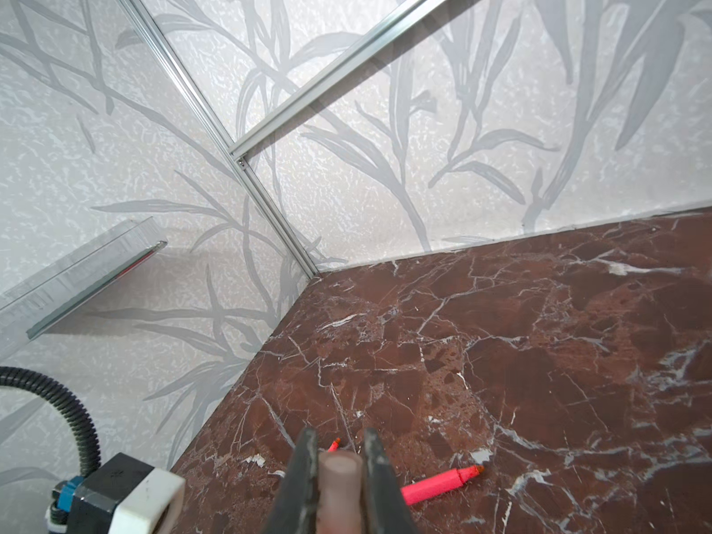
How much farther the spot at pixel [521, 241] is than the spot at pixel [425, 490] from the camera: 0.24 meters.
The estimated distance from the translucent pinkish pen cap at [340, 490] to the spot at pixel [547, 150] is 0.58 meters.
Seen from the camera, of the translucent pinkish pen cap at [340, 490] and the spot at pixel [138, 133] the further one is the spot at pixel [138, 133].
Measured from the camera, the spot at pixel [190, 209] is 0.70 meters away.
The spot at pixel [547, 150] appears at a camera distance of 0.50 meters.
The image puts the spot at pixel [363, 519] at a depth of 0.06 meters.
